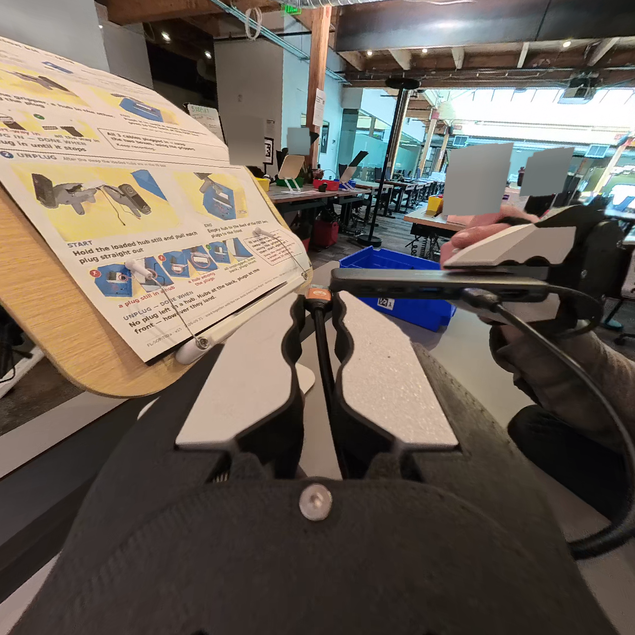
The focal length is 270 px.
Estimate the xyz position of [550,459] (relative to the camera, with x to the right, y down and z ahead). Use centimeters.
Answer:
(30.4, 18.6, 34.8)

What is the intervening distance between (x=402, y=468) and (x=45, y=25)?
16.368 feet

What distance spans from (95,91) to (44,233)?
0.243m

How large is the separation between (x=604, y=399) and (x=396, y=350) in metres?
0.148

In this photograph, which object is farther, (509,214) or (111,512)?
(509,214)

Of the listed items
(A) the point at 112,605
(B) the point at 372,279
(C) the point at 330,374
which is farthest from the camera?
(B) the point at 372,279

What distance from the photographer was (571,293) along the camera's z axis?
0.167 meters

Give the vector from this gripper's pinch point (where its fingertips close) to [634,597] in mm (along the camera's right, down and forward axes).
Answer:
(297, 274, 108)

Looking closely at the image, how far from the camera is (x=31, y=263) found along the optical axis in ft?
0.602

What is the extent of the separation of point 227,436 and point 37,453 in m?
0.410

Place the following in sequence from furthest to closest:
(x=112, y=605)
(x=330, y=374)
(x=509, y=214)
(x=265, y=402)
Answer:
(x=509, y=214)
(x=330, y=374)
(x=265, y=402)
(x=112, y=605)

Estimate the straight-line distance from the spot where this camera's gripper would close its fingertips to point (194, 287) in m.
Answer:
0.172

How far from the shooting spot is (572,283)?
0.647 ft

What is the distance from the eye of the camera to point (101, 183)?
0.239m

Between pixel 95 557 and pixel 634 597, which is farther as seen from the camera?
pixel 634 597

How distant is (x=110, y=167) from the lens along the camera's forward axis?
0.251 metres

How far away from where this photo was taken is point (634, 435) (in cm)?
29.7

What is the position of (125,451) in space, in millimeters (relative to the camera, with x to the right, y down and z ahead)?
(-44, 31, 61)

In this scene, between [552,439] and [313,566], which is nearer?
[313,566]

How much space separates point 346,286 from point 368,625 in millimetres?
133

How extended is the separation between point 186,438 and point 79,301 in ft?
0.649

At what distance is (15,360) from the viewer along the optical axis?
4.399 ft

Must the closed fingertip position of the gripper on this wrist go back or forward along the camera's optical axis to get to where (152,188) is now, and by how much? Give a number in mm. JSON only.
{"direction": "forward", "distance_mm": 134}

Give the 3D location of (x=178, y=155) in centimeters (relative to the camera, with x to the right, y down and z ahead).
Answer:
(-16.8, -19.6, 32.2)

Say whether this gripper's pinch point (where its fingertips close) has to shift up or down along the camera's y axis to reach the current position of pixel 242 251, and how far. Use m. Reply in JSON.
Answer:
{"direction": "up", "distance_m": 0.073}

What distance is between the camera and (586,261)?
190 mm

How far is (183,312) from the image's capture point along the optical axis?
0.791 feet
